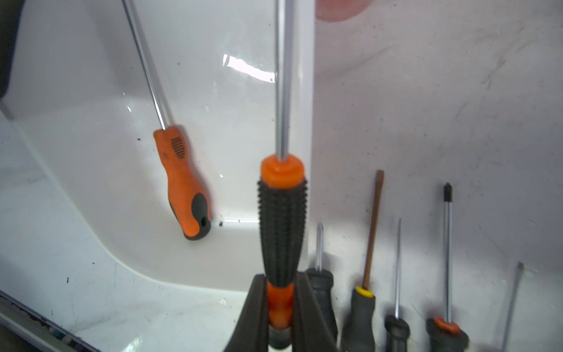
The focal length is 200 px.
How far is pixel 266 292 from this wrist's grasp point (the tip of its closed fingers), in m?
0.025

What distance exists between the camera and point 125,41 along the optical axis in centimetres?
14.7

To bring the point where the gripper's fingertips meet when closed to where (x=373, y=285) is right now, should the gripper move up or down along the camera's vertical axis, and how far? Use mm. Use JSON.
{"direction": "down", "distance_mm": 41}

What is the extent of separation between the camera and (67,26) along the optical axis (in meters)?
0.132

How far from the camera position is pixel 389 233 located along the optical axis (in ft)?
0.574

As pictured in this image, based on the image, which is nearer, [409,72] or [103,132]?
[103,132]

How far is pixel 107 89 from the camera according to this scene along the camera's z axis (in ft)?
0.502

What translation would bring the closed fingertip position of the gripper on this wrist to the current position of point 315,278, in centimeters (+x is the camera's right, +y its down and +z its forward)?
(2.9, 3.0, 6.7)

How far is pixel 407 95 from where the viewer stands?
7.24 inches

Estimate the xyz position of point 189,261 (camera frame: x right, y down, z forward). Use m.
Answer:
(-0.083, 0.076, 0.184)

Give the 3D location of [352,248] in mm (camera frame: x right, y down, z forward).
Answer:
(67, 63, 180)

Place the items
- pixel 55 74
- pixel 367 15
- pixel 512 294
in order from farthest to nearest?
1. pixel 367 15
2. pixel 512 294
3. pixel 55 74

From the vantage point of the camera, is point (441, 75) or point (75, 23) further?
point (441, 75)

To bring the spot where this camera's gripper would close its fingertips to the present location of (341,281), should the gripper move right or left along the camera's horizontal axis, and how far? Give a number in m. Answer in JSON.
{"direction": "right", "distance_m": 0.056}

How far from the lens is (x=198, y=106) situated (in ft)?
0.520

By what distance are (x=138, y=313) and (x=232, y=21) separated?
28.6cm

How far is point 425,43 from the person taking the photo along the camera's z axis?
18.5 centimetres

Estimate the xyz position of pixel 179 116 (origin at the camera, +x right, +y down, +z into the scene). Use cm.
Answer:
(-8.2, -4.4, 16.3)

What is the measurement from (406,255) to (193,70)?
0.737ft

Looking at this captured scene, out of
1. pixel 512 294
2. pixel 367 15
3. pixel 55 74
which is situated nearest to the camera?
pixel 55 74

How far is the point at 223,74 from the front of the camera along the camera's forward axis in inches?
5.87

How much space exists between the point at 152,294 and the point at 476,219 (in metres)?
0.322

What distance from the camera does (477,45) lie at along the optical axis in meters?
0.176

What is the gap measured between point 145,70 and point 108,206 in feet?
0.351

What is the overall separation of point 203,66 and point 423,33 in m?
0.203

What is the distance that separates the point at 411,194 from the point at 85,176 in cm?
26.6

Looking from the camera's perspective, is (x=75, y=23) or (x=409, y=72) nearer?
(x=75, y=23)
